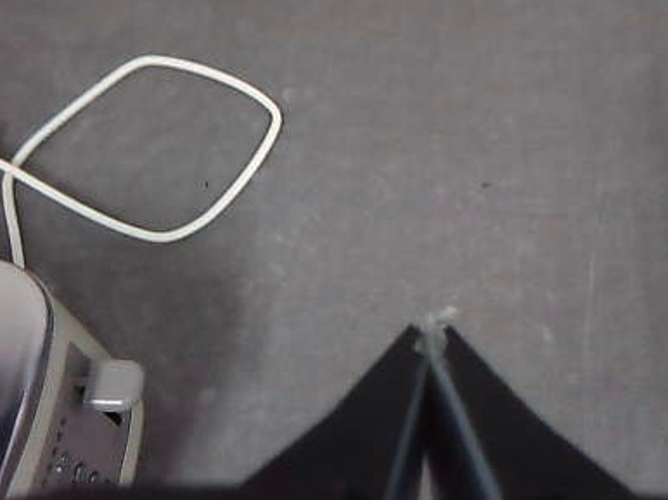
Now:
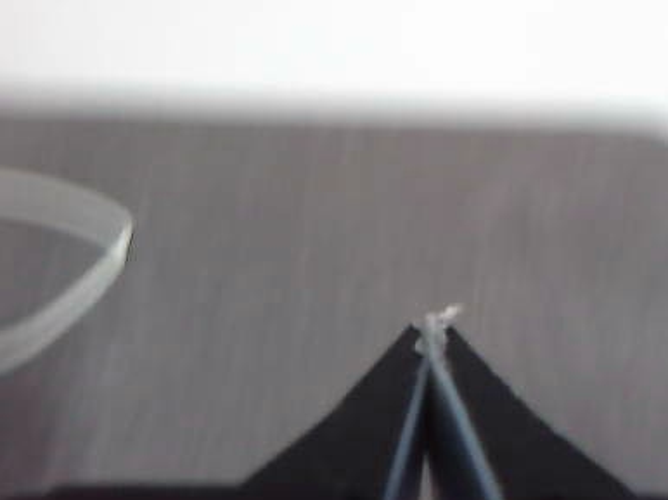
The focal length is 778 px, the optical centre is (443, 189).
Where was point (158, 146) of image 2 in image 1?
[296, 1]
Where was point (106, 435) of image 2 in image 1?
[277, 323]
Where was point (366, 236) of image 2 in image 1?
[496, 117]
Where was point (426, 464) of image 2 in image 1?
on the gripper
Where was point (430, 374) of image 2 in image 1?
on the gripper
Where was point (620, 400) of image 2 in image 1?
out of view
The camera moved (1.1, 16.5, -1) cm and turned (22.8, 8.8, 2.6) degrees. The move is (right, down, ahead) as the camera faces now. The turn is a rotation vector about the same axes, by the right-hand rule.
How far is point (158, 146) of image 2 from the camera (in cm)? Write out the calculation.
Same point in image 1: (296, 1)
Lens distortion: small
Without the rotation = (296, 1) rotated by (-22.8, -8.8, -2.6) degrees = (168, 324)
Parallax in y = 324 - 146 = 178 px
Pixels from centre = 324 - 189 = 135 px
Depth = (focal length * move down - pixels from centre * move ahead) / parallax = (778 * 16.5 - 135 * (-1)) / 178 = (12837 - (-135)) / 178 = 12972 / 178 = 72.9 cm
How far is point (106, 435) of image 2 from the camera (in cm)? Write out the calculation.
Same point in image 1: (277, 323)
Lens distortion: small
Without the rotation = (277, 323) rotated by (-22.8, -8.8, -2.6) degrees = (119, 718)
Parallax in y = 718 - 435 = 283 px
Pixels from centre = 718 - 189 = 529 px
Depth = (focal length * move down - pixels from centre * move ahead) / parallax = (778 * 16.5 - 529 * (-1)) / 283 = (12837 - (-529)) / 283 = 13366 / 283 = 47.2 cm
